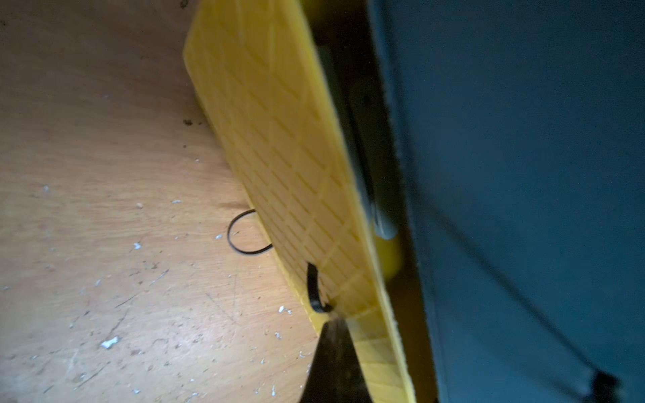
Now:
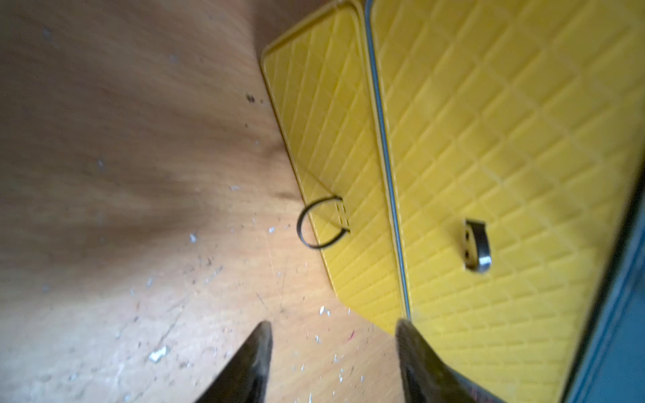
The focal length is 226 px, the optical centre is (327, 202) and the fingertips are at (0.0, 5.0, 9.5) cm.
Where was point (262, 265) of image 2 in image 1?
[210, 268]
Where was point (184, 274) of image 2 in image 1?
[130, 276]
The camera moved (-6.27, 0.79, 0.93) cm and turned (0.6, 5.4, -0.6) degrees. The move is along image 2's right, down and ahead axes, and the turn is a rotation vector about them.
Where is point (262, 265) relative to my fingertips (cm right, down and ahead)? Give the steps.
Match in image 1: (210, 268)
Lens distortion: small
Corrected for the turn = (210, 268) rotated by (-0.6, -5.4, 0.6) degrees = (180, 273)
Shift in x = 180 − 262 = -82 px
Pixels from centre = 180 − 327 = -147 px
Depth = (focal length × move right − pixels from centre × move ahead) / shift = (226 × (-6.27) − (-147) × 0.93) / (-82) = (-1417.02 − (-136.71)) / (-82) = -1280.31 / (-82) = 15.6 cm
Right of the camera ≈ -4.5 cm
Down from the camera ≈ 4.0 cm
From the fingertips = (right, down, depth) − fingertips = (-4.5, 4.0, 15.6) − (0.0, 5.0, 9.5) = (-4.5, -1.0, 6.1) cm
Is that point where the fingertips would close? no
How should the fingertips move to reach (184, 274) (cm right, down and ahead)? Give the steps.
Match in image 1: (130, 276)
Lens distortion: small
Corrected for the turn = (130, 276) rotated by (-0.6, -5.4, 0.6) degrees = (87, 283)
Shift in x = 87 − 184 = -97 px
Pixels from centre = 87 − 327 = -240 px
Depth = (focal length × move right − pixels from centre × move ahead) / shift = (226 × (-6.27) − (-240) × 0.93) / (-97) = (-1417.02 − (-223.2)) / (-97) = -1193.82 / (-97) = 12.3 cm
Right of the camera ≈ -7.8 cm
Down from the camera ≈ 3.7 cm
From the fingertips = (right, down, depth) − fingertips = (-7.8, 3.7, 12.3) − (0.0, 5.0, 9.5) = (-7.8, -1.3, 2.8) cm
Is that point where the fingertips would close? no
